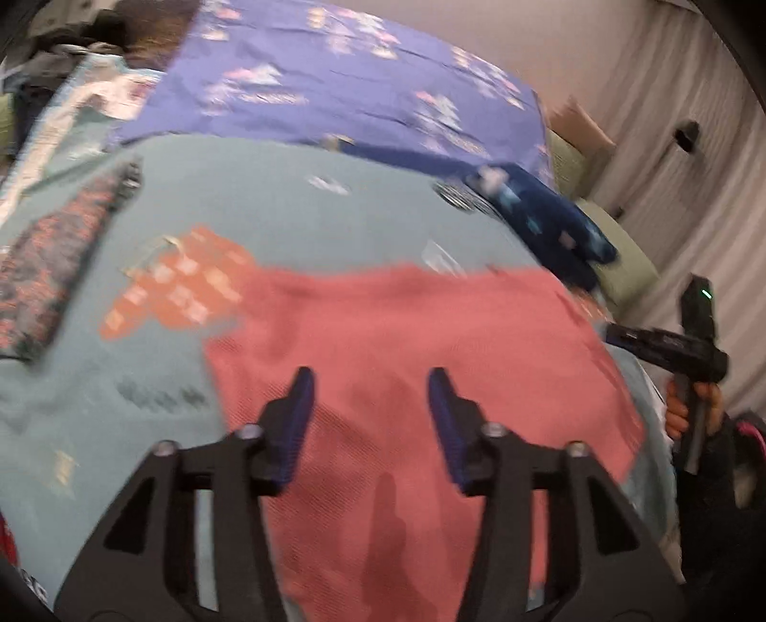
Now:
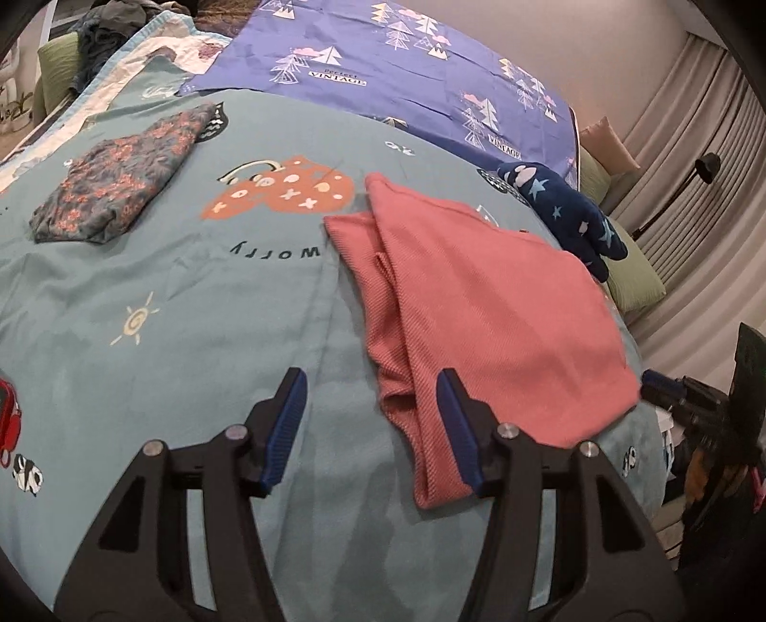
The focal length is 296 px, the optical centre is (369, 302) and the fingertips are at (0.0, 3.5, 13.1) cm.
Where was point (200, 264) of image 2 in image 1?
[98, 408]
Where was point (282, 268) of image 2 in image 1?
[165, 421]
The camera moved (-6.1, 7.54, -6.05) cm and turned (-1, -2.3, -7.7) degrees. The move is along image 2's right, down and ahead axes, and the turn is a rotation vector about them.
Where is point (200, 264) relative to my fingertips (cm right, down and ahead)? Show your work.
In image 1: (98, 408)
Lens distortion: too large to triangulate
Estimated depth ≈ 19.8 cm
Right of the camera ≈ -12.9 cm
Down from the camera ≈ -2.9 cm
Offset = (right, down, depth) − fingertips = (-12.9, -2.9, 19.8) − (0.0, 3.5, 13.1) = (-12.9, -6.4, 6.7) cm
Is that point where the fingertips would close? no
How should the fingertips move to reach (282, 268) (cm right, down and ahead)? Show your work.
In image 1: (165, 421)
Lens distortion: too large to triangulate
Estimated depth ≈ 19.8 cm
Right of the camera ≈ -6.1 cm
Down from the camera ≈ -2.3 cm
Offset = (right, down, depth) − fingertips = (-6.1, -2.3, 19.8) − (0.0, 3.5, 13.1) = (-6.1, -5.8, 6.7) cm
Is that point where the fingertips would close? no
